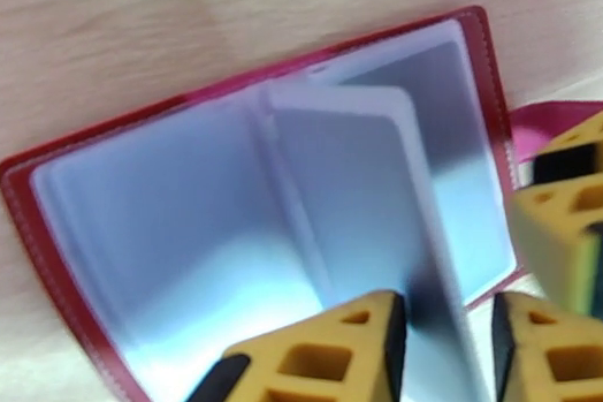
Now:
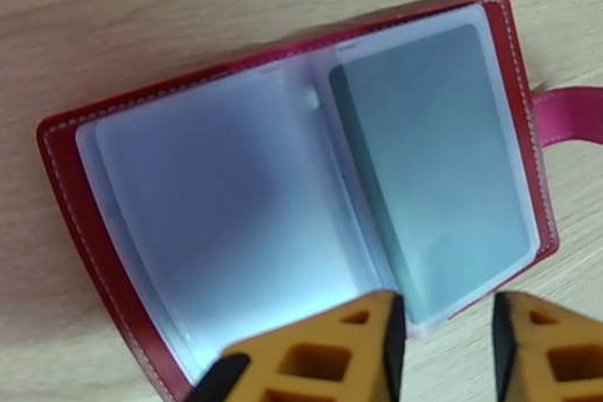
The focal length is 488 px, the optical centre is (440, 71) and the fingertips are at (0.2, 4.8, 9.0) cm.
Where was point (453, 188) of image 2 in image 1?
[427, 210]
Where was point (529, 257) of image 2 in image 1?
[506, 274]
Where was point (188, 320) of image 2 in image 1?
[149, 343]
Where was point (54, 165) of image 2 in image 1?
[15, 205]
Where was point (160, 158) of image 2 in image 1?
[118, 194]
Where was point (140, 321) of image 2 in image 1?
[104, 344]
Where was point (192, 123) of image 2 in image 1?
[150, 157]
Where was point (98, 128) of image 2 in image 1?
[56, 169]
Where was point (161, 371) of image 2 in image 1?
[127, 389]
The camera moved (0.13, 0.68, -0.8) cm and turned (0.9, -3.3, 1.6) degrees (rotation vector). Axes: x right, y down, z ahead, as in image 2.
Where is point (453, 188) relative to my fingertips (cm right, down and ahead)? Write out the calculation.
Same point in image 1: (427, 210)
Lens distortion: small
With the camera's turn undone = (427, 210) rotated by (-0.9, 3.3, -1.6) degrees = (459, 218)
Disparity in y = 218 - 188 = 30 px
Pixels from centre = 218 - 71 = 147 px
Depth = (focal length · move down - pixels from centre · move ahead) / disparity = (488 · 0.68 - 147 · (-0.8)) / 30 = (331.84 - (-117.6)) / 30 = 449.44 / 30 = 15.0 cm
Right of the camera = (x - centre x) · depth / focal length = (453 - 440) · 15.0 / 488 = 0.4 cm
Down from the camera = (y - centre y) · depth / focal length = (188 - 71) · 15.0 / 488 = 3.6 cm
Offset = (right, down, depth) - fingertips = (0.4, 3.6, 15.0) - (0.2, 4.8, 9.0) = (0.2, -1.2, 6.0) cm
Between the fingers? no
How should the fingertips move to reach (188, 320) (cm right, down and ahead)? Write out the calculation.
Same point in image 1: (149, 343)
Lens distortion: too large to triangulate
Estimated depth ≈ 10.2 cm
Right of the camera ≈ -6.7 cm
Down from the camera ≈ 6.6 cm
Offset = (right, down, depth) - fingertips = (-6.7, 6.6, 10.2) - (0.2, 4.8, 9.0) = (-6.9, 1.8, 1.2) cm
Between the fingers? no
